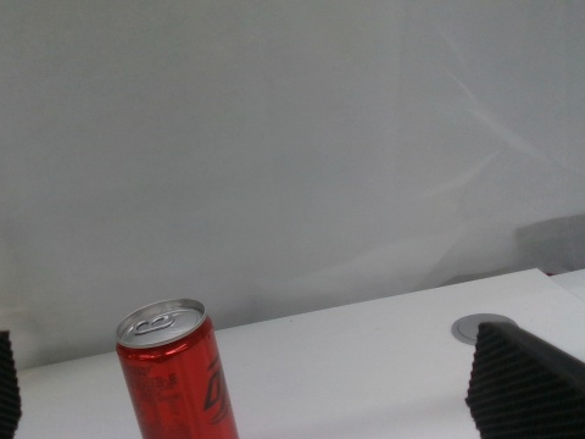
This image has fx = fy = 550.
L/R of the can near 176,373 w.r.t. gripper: Left.
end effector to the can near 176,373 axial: 14.8 centimeters.
